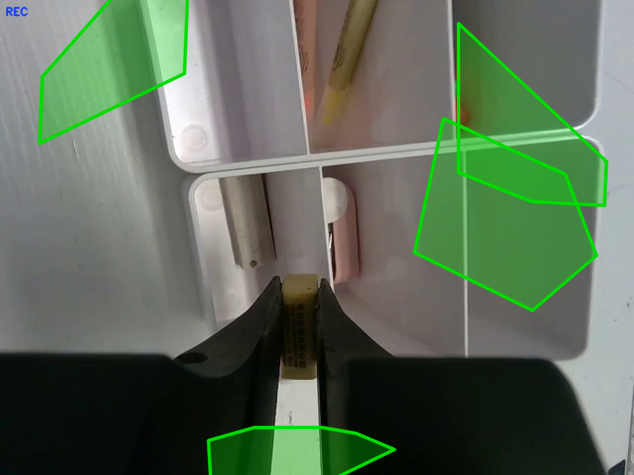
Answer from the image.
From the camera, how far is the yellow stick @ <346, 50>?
18.3 centimetres
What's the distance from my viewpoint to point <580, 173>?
15.1 centimetres
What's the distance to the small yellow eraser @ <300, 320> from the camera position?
12.4 centimetres
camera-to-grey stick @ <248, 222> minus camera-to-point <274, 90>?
6.0 centimetres
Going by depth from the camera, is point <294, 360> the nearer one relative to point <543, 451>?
nope
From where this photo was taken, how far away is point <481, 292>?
20.8 centimetres
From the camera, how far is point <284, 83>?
15.2 centimetres
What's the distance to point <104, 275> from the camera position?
20.9 centimetres
